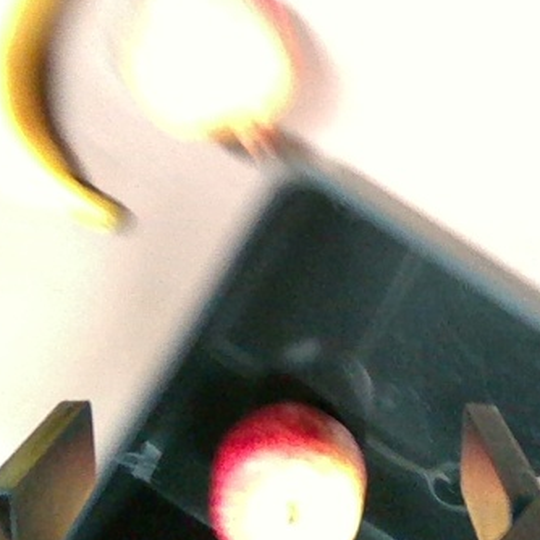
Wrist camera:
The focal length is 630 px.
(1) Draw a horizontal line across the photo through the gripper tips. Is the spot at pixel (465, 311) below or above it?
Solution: above
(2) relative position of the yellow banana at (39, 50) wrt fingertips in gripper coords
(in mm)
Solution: 133 mm left, then 125 mm up, then 169 mm forward
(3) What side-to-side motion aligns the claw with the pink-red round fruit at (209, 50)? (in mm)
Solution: 31 mm left
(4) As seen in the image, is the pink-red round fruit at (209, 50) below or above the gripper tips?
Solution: above
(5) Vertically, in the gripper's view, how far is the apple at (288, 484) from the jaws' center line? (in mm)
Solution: 79 mm down
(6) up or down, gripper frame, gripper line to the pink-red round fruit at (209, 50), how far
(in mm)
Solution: 113 mm up
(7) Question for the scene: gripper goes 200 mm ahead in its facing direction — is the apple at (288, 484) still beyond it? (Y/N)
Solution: N
